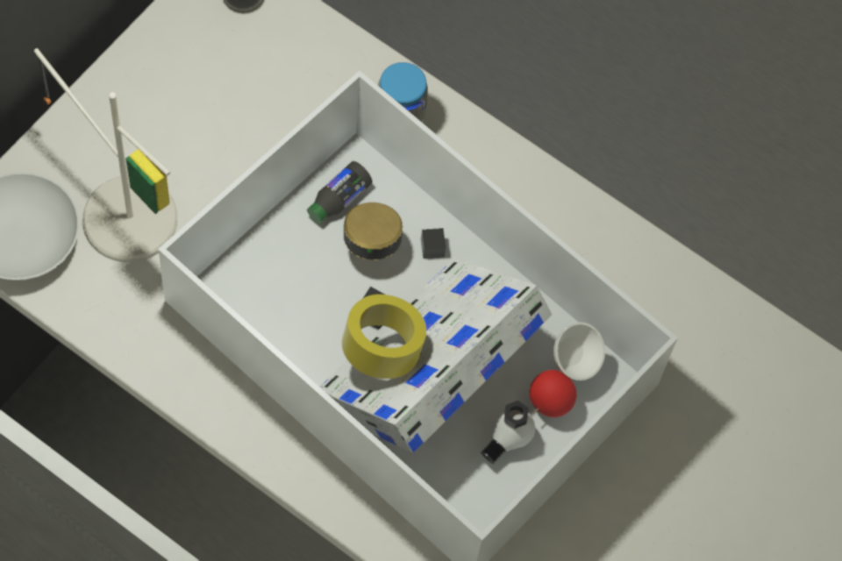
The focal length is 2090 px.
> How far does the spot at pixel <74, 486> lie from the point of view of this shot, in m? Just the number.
2.30
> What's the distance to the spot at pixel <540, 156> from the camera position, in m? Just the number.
3.16
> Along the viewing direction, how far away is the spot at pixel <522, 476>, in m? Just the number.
2.94
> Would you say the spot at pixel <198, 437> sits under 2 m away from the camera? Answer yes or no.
no
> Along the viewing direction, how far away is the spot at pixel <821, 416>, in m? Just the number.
3.00
